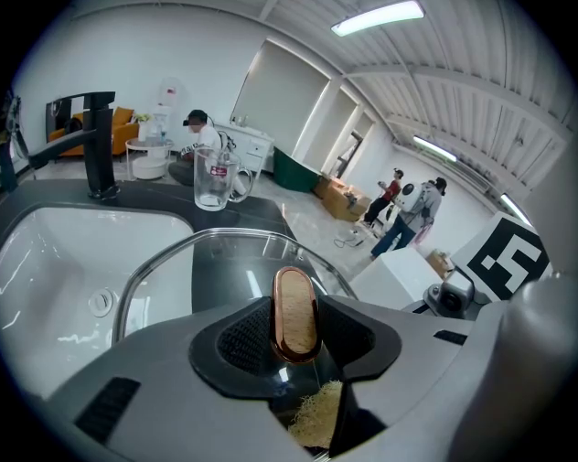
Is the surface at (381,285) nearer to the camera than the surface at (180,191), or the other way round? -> The surface at (180,191).
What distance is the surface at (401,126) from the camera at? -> 2.60 m.
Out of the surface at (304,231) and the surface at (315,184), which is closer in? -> The surface at (304,231).
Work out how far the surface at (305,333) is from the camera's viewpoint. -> 0.08 m.
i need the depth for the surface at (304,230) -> 1.82 m.
